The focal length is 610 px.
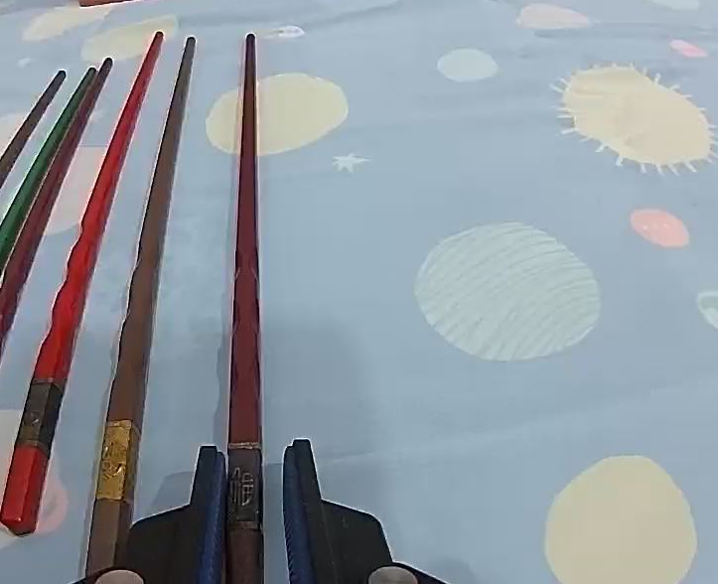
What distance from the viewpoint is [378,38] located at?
0.256 metres

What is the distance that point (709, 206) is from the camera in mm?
179

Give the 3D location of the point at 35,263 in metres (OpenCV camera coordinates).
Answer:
(-0.100, -0.010, 0.173)

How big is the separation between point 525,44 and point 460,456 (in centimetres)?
19.5

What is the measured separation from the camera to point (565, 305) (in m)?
0.155

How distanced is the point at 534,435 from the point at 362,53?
7.06 inches

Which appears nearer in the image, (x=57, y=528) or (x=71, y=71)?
(x=57, y=528)

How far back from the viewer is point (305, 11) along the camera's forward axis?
282mm

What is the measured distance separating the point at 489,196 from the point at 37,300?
0.139m

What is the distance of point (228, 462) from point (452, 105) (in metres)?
0.152

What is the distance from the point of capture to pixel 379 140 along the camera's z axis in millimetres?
205

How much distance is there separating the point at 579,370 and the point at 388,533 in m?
0.060

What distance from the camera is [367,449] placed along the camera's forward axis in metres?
0.131

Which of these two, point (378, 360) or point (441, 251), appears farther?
point (441, 251)

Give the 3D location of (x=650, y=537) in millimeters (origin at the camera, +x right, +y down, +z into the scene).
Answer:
(64, 50, 113)

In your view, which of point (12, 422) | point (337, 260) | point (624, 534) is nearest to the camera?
point (624, 534)

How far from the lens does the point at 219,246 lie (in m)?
0.174

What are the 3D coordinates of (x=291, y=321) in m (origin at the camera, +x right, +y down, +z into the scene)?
(-0.017, 0.007, 0.155)

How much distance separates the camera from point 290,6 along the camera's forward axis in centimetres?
28.7

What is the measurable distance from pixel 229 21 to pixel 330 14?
5.0cm

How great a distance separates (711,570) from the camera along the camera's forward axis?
0.347 ft

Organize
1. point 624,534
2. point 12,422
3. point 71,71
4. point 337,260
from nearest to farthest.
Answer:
point 624,534, point 12,422, point 337,260, point 71,71

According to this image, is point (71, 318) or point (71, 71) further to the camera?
point (71, 71)
